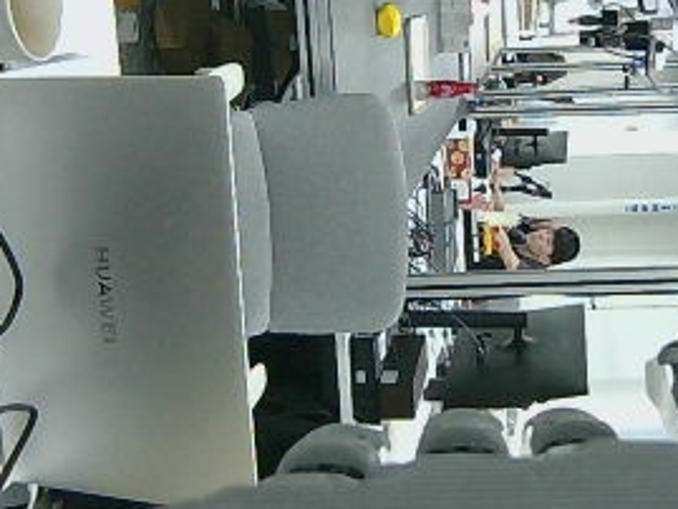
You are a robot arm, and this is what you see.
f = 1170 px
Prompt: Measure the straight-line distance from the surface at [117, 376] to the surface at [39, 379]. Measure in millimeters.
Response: 59

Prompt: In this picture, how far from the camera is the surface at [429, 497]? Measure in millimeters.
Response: 105

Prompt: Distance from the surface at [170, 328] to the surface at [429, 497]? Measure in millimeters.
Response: 748

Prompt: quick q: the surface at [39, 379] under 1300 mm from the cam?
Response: Yes.

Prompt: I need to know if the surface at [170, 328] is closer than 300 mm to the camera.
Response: No.

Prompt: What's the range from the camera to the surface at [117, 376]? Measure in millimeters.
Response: 864

